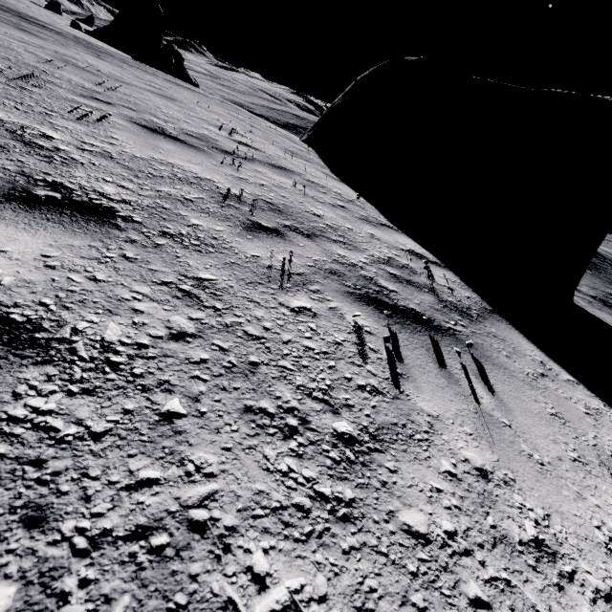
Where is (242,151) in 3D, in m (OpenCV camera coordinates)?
(-1.09, -2.66, 5.26)

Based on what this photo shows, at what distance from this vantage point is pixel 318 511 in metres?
0.90

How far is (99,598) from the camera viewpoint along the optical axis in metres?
0.60

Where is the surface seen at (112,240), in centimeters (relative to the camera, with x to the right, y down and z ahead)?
(-105, -36, 167)

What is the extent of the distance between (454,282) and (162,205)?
3172mm

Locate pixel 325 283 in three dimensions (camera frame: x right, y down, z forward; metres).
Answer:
(0.14, -0.17, 2.26)

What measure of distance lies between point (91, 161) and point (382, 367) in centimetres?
267

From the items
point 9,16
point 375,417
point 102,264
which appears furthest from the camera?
point 9,16

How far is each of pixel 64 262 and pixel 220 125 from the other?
640 centimetres

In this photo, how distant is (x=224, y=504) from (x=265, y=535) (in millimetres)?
133

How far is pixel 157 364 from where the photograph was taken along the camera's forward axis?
111 cm

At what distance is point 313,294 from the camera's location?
205cm

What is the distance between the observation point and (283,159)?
20.4ft

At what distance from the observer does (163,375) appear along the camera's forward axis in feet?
3.54

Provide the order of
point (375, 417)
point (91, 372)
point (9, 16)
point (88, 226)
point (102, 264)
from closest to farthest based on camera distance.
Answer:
point (91, 372) < point (375, 417) < point (102, 264) < point (88, 226) < point (9, 16)

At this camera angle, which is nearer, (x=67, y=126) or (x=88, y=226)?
(x=88, y=226)

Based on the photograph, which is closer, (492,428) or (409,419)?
(409,419)

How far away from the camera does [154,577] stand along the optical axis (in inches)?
25.7

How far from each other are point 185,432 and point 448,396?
1346 mm

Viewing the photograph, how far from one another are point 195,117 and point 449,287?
241 inches

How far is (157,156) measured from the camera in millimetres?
3186

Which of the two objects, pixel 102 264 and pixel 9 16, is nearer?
pixel 102 264

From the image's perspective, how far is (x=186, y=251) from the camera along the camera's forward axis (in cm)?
187
